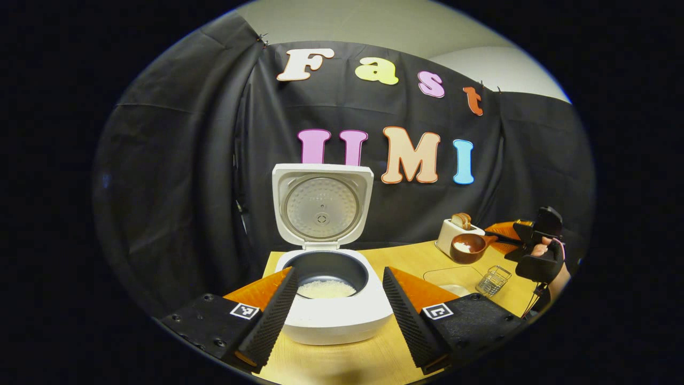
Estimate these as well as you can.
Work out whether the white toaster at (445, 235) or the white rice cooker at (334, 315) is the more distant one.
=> white toaster
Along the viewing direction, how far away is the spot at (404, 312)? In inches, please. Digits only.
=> 3.0
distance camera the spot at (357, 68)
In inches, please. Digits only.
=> 24.9
